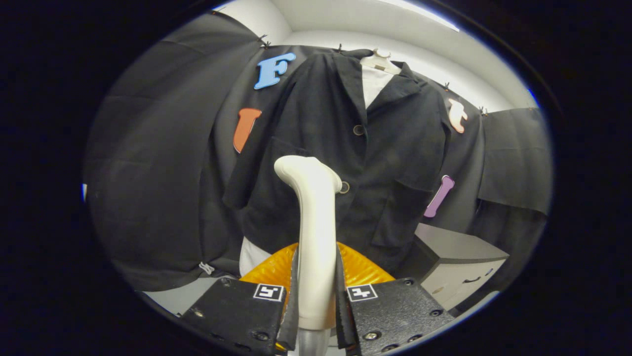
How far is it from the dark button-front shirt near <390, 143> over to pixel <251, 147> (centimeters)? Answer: About 23.1cm apart.
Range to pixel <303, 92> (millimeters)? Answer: Depth: 225mm.
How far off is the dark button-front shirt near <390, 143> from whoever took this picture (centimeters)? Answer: About 22.6cm from the camera.
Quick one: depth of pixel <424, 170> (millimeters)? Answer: It's about 224mm away.
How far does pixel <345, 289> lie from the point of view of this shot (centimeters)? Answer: About 6.4cm.
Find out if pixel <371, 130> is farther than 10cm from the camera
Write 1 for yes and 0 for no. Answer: 1
